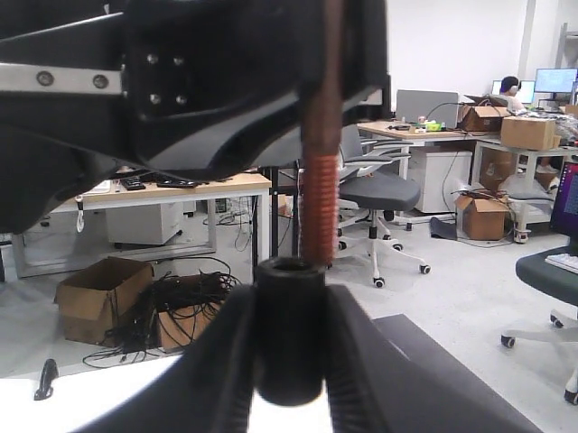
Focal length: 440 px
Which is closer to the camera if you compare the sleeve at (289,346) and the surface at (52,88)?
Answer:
the sleeve at (289,346)
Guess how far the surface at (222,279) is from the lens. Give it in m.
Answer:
2.051 m
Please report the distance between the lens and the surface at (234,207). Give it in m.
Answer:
3.519 m
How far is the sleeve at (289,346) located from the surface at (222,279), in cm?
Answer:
200.3 cm
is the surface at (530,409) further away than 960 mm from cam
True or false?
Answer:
true
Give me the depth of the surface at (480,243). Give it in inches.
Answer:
118.6 in
